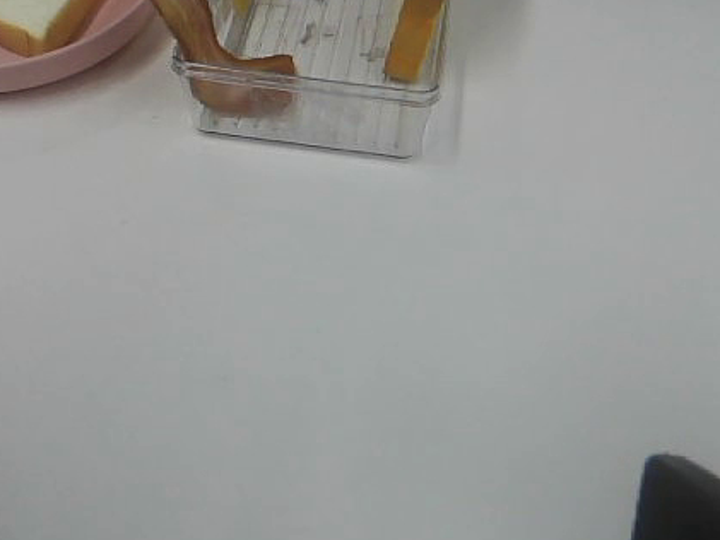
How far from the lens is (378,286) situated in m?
0.401

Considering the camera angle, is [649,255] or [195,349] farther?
[649,255]

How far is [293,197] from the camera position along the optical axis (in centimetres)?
43.0

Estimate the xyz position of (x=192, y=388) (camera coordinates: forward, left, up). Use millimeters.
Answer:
(363, 72, -51)

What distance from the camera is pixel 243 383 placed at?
1.200 feet

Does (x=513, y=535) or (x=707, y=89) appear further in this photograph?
(x=707, y=89)

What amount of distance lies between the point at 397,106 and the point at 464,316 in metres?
0.108

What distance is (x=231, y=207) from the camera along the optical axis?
0.424 meters

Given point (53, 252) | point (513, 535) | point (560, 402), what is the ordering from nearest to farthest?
point (513, 535)
point (560, 402)
point (53, 252)

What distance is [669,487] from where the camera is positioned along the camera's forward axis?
11.3 cm

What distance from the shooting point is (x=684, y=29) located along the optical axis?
1.724 ft

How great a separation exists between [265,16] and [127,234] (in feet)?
0.586

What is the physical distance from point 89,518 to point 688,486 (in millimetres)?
272

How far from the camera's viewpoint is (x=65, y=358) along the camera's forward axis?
0.368 meters

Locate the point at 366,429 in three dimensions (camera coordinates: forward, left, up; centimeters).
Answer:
(35.8, -0.3, -6.7)

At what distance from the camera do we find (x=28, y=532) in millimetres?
323

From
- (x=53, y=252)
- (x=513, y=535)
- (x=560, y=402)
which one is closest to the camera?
(x=513, y=535)

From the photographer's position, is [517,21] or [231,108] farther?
[517,21]

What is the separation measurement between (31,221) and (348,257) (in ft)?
0.509

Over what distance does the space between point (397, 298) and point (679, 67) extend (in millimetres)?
234

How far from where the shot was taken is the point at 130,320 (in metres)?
0.381

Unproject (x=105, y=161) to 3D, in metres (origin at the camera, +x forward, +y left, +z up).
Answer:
(0.437, 0.131, 0.056)

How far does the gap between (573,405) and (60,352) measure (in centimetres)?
22.3
